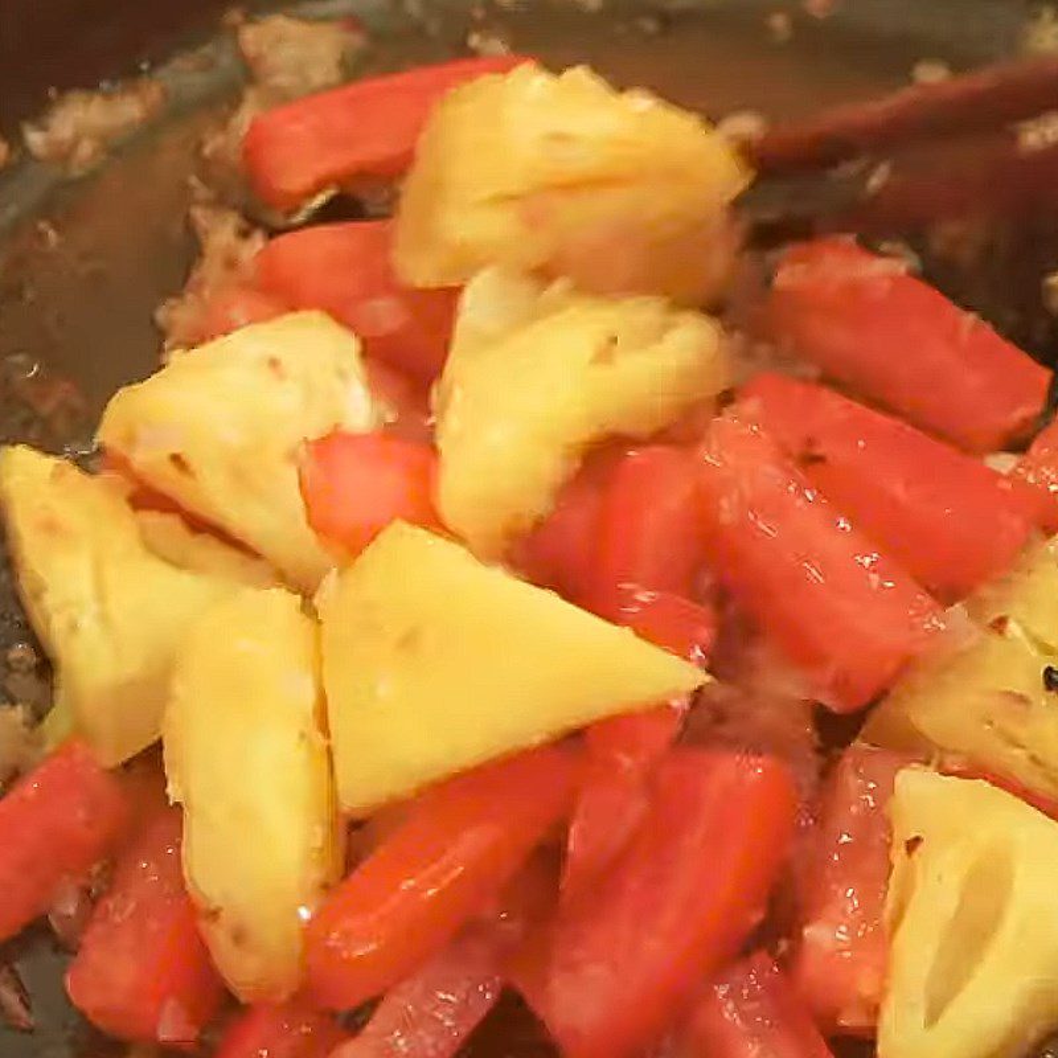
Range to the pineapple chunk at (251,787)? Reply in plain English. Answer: Relative to the camera, the pineapple chunk at (251,787) sits at a depth of 297mm.
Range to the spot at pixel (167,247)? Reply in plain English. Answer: Relative to the camera, the spot at pixel (167,247) sits at a depth of 383mm.
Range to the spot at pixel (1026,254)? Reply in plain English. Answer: Relative to the camera, the spot at pixel (1026,254) sits at a depth of 375mm.
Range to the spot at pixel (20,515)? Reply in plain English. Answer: Relative to the camera, the spot at pixel (20,515) sits at a depth of 331mm.
